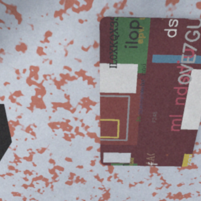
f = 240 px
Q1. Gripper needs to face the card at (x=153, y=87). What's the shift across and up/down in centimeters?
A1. 1.1 centimeters right, 0.6 centimeters up

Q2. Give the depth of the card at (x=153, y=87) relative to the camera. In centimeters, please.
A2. 12.1 centimeters

